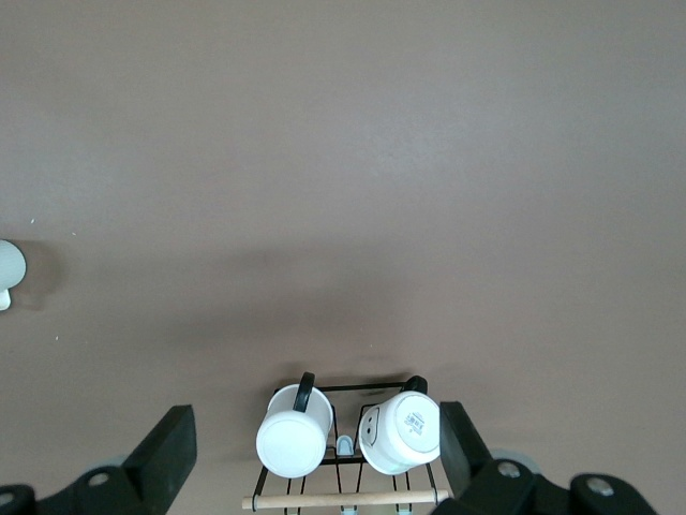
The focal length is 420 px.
(1) How far does the camera sit from pixel (627, 371)? Round it.
Solution: 63 centimetres
(2) What's the range from the camera to pixel (446, 247)? Round it.
Solution: 60 centimetres
(3) Give me the range from the camera to pixel (55, 112). Round it.
Solution: 58 centimetres
(4) So how far away from us is pixel (426, 72) in this picture? Round it.
Solution: 56 centimetres
(5) please estimate depth for pixel (312, 207)
Round it.
Solution: 60 centimetres
(6) Let me know whether pixel (19, 112) is farther from the camera than 40 centimetres.
Solution: Yes
